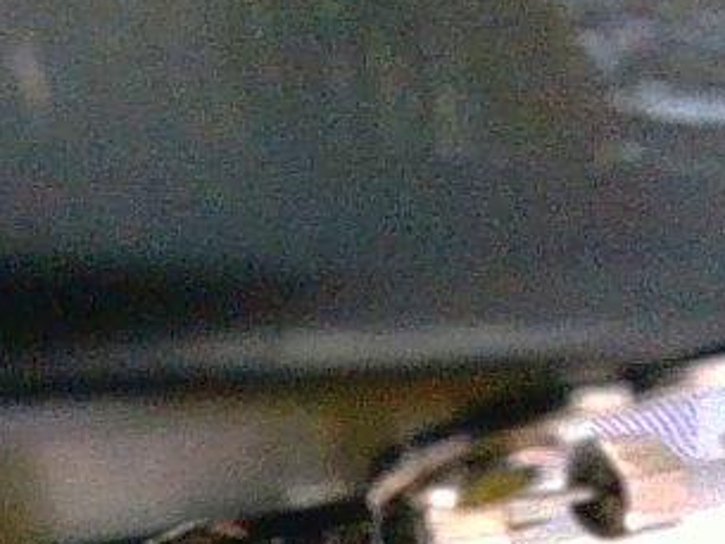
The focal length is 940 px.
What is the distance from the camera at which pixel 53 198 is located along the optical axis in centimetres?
5.0

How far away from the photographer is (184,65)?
53 mm

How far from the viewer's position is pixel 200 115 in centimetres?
5.3

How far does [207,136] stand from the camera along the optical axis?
5.4cm

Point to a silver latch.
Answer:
(709, 388)
